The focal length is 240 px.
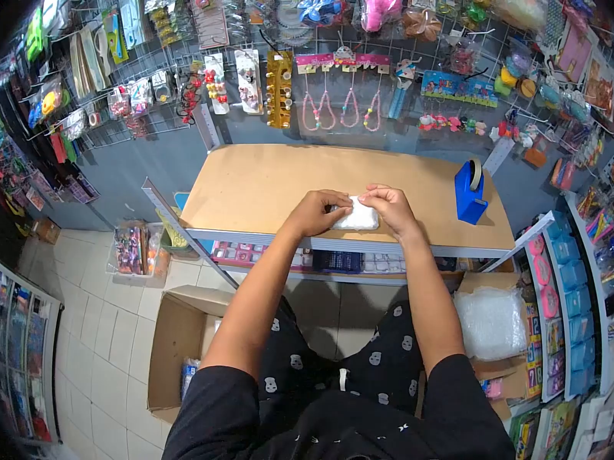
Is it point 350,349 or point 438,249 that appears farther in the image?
point 350,349

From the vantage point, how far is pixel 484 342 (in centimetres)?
52.8

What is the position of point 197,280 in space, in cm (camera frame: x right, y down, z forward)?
(-62.1, 28.0, 121.5)

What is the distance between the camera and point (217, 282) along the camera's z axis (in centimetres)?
121.7

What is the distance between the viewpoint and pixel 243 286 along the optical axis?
38.0 centimetres

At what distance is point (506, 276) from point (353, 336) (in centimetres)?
83.4

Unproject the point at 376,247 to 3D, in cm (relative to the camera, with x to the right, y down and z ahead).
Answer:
(21.3, 5.4, 70.3)

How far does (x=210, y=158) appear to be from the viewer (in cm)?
62.2

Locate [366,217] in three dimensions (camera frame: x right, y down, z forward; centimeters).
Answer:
(12.5, -2.6, 48.5)

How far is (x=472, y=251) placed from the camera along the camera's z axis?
0.492 m

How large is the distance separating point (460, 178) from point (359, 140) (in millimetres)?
305

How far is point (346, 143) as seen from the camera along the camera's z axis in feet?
2.127

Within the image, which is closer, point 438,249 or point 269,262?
point 269,262

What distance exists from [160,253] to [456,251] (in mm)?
1397

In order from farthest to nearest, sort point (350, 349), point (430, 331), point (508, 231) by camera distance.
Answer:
point (350, 349)
point (508, 231)
point (430, 331)

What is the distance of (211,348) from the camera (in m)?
0.301

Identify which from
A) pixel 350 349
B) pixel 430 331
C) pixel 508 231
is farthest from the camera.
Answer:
pixel 350 349

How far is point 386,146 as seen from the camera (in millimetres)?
632

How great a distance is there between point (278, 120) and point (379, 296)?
0.890m

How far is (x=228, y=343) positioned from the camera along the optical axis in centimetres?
30.8

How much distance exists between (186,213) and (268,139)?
0.336 meters

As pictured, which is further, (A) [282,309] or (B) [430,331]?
(A) [282,309]

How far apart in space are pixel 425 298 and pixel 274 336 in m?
0.401
